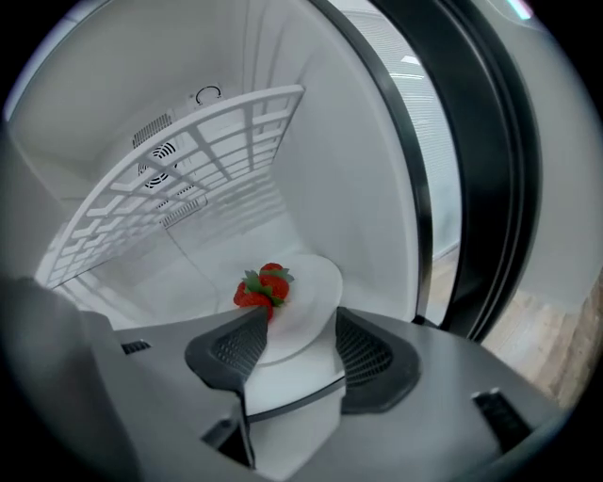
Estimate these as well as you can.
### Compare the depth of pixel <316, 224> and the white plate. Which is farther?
pixel <316, 224>

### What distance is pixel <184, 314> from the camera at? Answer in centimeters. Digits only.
21.4

